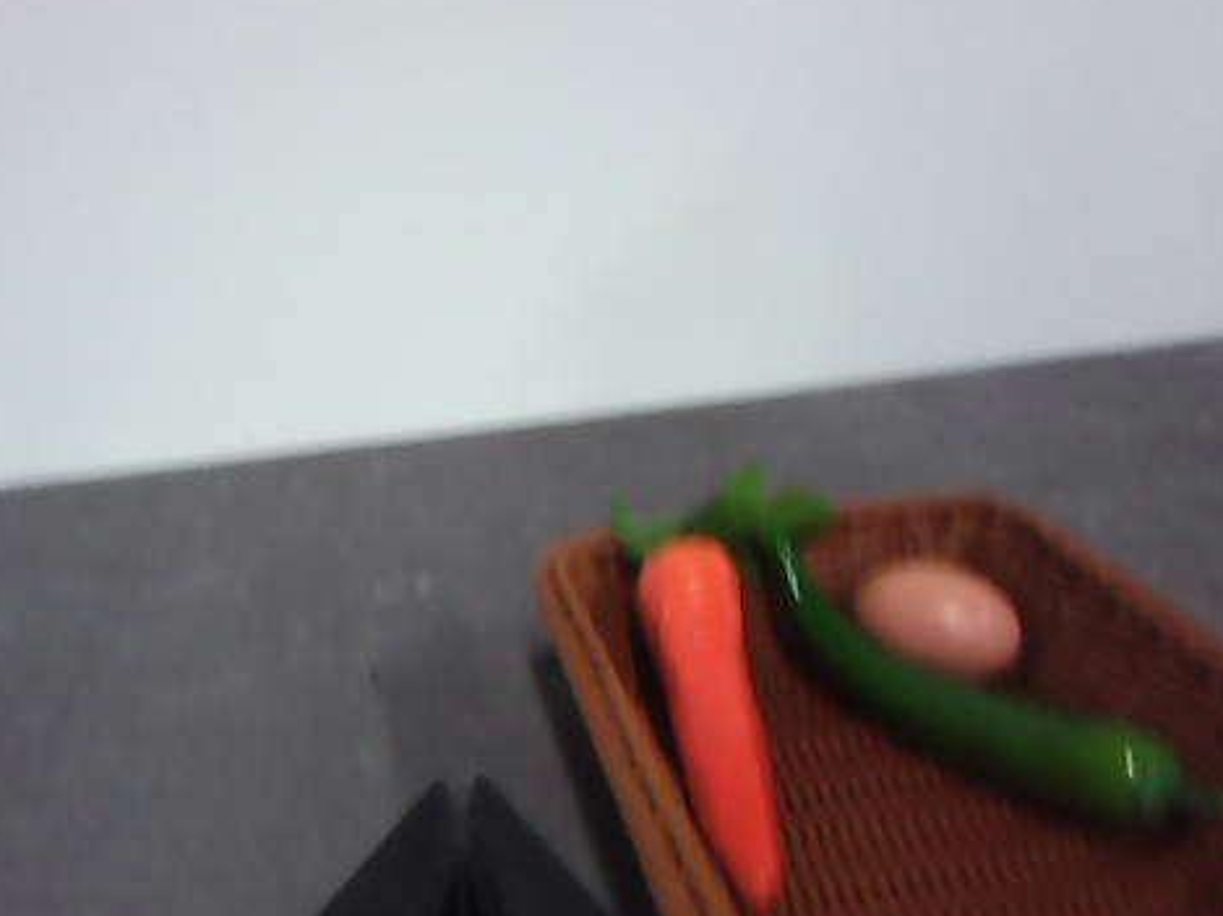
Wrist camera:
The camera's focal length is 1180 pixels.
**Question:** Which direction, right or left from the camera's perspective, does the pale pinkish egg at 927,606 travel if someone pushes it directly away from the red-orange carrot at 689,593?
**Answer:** Right.

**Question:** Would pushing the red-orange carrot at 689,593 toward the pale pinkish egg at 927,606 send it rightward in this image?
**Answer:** Yes.

